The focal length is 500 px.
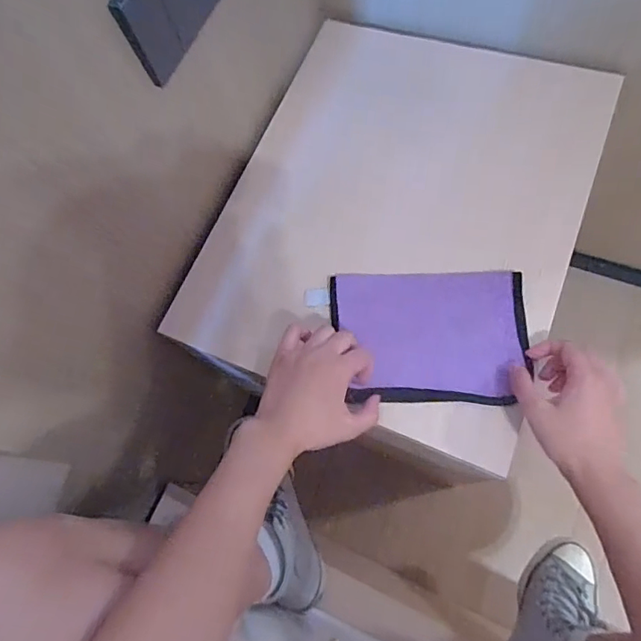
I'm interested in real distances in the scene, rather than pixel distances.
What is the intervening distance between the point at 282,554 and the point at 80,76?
52.1 cm

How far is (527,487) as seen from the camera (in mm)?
937

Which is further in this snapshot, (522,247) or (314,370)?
(522,247)

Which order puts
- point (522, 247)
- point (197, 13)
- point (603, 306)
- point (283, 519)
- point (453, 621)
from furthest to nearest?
point (603, 306) → point (453, 621) → point (283, 519) → point (522, 247) → point (197, 13)

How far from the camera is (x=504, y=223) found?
22.58 inches

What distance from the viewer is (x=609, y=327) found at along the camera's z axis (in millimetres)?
1090

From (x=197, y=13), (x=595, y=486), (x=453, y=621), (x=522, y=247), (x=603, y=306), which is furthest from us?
(x=603, y=306)

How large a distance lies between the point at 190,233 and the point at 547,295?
1.310 ft

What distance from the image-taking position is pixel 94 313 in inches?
18.32

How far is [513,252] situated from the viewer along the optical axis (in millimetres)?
562

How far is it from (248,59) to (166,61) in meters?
0.14

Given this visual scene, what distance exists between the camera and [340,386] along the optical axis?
468mm

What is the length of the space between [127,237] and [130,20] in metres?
0.19

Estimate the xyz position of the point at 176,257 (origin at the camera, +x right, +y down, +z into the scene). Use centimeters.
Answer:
(-16.5, -7.4, 57.0)

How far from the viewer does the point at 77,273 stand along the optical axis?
1.402 feet

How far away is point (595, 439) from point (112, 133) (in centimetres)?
47.7

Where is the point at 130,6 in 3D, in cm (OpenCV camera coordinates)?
(-15.2, -25.2, 38.8)

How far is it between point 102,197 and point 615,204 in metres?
1.00

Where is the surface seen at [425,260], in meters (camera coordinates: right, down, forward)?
(0.122, -0.072, 0.585)

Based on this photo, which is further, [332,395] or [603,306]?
[603,306]

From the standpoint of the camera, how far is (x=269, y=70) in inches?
23.64

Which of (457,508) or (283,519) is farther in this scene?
(457,508)

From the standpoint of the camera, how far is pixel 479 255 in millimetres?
573
